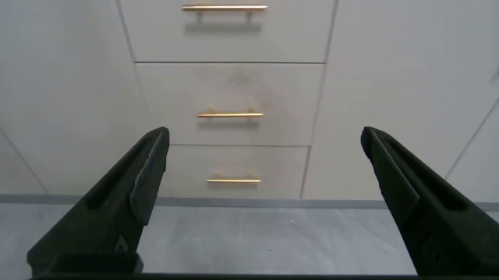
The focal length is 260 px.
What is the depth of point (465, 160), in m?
0.648
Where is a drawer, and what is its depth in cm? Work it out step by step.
Position in the image: (276, 35)
Edge pixels: (128, 31), (328, 31)
Size in pixels = 328 - 128 = 200 px
Real size ≈ 37.1 cm
Depth = focal length × real size / size in pixels = 260 × 37.1 / 200 = 48.2 cm
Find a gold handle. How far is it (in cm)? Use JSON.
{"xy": [212, 113], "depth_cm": 57.6}
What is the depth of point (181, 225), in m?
0.804
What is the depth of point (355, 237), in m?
0.760
